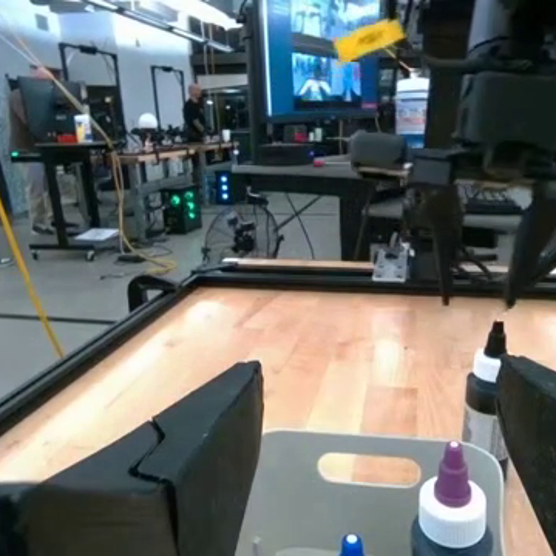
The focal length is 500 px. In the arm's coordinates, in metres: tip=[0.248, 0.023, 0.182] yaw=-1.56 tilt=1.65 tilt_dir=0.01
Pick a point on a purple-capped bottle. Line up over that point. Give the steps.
Purple-capped bottle: pixel (453, 494)
Where the gripper would land: below the picture
Gap right in the picture ≈ 0.039 m
Gap up in the picture ≈ 0.072 m
Picture right, in the arm's axes = (cos(yaw), sin(yaw)) = (cos(-1.56), sin(-1.56)) = (0.011, -1.000)
Picture up, in the arm's axes = (-sin(yaw), cos(yaw)) = (1.000, 0.011)
Move = gap right × picture right + gap up × picture up = 0.039 × (0.011, -1.000) + 0.072 × (1.000, 0.011) = (0.072, -0.038) m
Target = tip + move = (0.248, 0.023) + (0.072, -0.038) = (0.320, -0.015) m
Distance to move = √(0.072² + (-0.038)²) = 0.081 m
Lined up before moving (within 0.02 m)? 0.081 ≥ 0.02, so no
